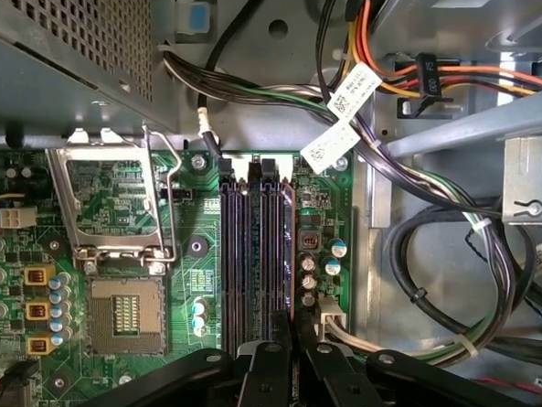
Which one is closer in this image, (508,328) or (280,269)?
(280,269)

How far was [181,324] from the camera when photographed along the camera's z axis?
0.190 m

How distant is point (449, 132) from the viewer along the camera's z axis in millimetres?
115

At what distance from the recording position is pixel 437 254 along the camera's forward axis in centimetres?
20.4

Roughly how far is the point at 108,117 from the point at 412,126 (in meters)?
0.146

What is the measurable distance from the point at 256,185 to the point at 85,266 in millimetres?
99

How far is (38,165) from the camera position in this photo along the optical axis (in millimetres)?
184

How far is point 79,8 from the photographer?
0.094m

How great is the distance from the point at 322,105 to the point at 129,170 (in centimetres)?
10.3

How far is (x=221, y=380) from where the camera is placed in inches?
3.95

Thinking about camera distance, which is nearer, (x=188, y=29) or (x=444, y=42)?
(x=444, y=42)

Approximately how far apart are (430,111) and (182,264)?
15.2 centimetres

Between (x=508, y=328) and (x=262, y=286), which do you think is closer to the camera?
(x=262, y=286)

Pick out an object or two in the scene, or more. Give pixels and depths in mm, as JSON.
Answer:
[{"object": "thin dark ram stick", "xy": [290, 252], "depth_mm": 177}]

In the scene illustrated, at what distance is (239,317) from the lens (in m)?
0.185

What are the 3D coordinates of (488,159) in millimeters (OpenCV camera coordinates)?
(117, -24, 196)

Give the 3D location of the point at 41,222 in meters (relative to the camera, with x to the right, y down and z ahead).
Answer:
(-0.121, 0.010, 0.186)

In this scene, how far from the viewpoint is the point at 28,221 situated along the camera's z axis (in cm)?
18.1
